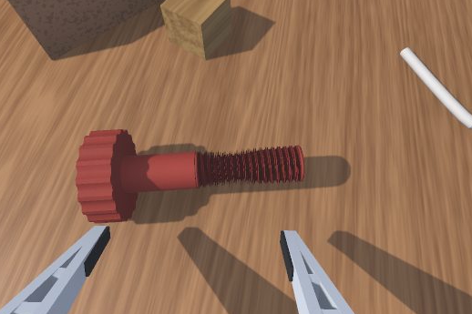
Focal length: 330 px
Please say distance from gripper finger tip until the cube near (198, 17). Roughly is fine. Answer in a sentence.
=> Measured at the fingertips, my distance to the cube near (198, 17) is 11 cm.
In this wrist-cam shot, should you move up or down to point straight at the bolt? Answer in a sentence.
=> Going by the hand-eye camera, the hand must shift toward the bolt up.
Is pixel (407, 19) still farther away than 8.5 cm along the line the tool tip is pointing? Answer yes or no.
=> Yes.
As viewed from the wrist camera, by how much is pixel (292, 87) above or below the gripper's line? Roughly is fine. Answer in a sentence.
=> The gripper's vertical error to pixel (292, 87), expressed in its own frame, is 4 cm up.
